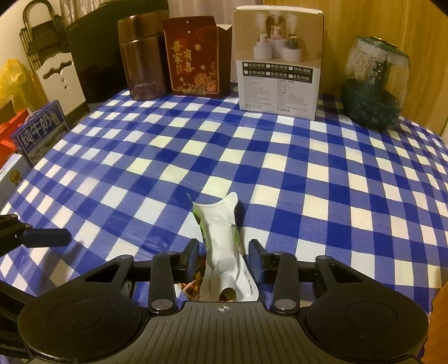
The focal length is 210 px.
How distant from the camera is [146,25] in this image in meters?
0.285

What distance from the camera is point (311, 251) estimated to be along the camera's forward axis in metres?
0.168

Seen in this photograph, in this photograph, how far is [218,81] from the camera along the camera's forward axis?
1.141ft

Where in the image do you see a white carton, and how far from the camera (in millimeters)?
(280, 62), 257 millimeters

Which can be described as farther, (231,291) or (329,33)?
(329,33)

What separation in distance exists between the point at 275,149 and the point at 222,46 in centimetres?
21.9

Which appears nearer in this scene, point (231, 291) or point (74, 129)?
point (231, 291)

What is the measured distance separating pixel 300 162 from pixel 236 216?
11.1 centimetres

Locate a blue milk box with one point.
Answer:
[42,132]

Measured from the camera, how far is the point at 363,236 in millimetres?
171

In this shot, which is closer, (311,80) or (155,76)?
(311,80)

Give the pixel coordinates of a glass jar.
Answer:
[375,84]

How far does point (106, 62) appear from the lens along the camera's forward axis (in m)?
0.534

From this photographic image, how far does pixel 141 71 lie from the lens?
0.350 meters

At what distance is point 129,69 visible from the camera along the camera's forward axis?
1.145 feet

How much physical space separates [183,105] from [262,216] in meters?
0.273

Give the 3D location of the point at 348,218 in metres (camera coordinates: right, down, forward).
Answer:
(0.128, 0.026, 0.186)

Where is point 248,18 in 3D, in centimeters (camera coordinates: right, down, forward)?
(3.6, -25.0, 22.0)

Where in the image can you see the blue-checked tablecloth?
[252,157]

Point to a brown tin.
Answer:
[141, 62]

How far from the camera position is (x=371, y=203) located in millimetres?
194

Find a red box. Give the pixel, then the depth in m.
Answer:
[193,56], 0.319 m

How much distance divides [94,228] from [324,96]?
18.33 inches
